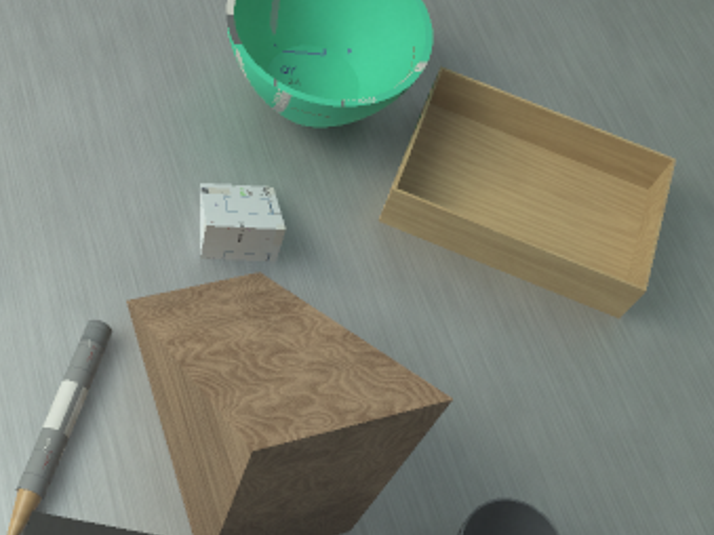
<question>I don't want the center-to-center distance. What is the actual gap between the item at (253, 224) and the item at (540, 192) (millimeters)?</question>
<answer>58 millimetres</answer>
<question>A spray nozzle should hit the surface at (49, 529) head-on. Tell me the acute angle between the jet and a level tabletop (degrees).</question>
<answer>90 degrees</answer>
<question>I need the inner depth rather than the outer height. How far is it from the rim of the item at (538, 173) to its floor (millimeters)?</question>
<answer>31 millimetres</answer>
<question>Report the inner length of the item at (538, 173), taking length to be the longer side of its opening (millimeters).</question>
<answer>138 millimetres</answer>
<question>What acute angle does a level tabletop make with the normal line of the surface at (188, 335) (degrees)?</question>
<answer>40 degrees</answer>
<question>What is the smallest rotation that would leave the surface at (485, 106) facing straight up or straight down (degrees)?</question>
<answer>90 degrees</answer>
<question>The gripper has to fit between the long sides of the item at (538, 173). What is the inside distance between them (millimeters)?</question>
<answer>89 millimetres</answer>
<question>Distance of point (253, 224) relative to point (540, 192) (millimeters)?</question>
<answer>180 millimetres</answer>
